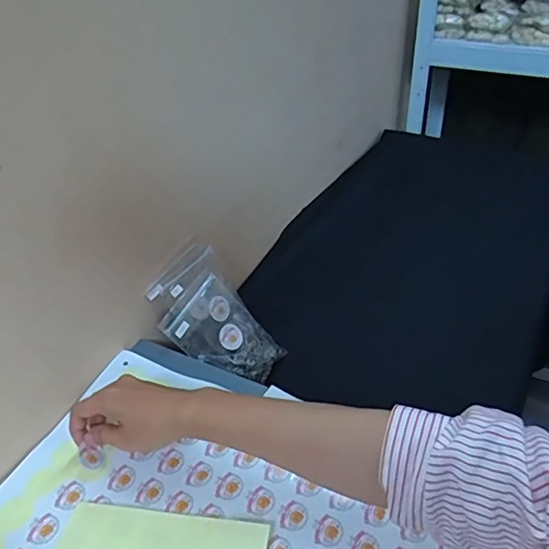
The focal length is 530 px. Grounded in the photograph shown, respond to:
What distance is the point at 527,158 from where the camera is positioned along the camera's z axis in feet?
4.679

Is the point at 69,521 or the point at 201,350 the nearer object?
the point at 69,521

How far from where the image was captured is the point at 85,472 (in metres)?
0.477

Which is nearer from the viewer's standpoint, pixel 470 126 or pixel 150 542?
pixel 150 542

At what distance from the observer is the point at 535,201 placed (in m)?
1.575

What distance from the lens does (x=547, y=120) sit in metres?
1.238

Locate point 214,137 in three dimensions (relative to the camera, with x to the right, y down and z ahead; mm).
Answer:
(-151, -347, 1337)

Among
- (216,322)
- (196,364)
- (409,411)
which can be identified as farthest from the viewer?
(216,322)

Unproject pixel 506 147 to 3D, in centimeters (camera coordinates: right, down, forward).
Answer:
(63.4, -34.8, 141.3)

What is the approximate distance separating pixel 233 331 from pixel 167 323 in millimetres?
81

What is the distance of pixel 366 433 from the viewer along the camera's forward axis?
0.373m

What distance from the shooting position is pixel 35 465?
0.482 metres

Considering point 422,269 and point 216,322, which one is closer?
point 216,322

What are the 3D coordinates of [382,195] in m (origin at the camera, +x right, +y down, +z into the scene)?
(0.383, -0.281, 1.854)

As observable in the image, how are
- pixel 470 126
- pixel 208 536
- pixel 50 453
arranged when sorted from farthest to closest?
pixel 470 126 → pixel 50 453 → pixel 208 536

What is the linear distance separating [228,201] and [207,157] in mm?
178

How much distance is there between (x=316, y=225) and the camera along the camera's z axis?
202.7 centimetres

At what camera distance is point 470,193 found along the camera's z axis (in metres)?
1.668

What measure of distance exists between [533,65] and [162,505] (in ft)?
3.462

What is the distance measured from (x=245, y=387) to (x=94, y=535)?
18.2 centimetres

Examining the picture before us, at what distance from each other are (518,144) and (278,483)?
125.1 centimetres

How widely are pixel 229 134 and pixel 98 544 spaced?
1044mm

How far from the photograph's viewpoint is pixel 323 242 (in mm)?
2070
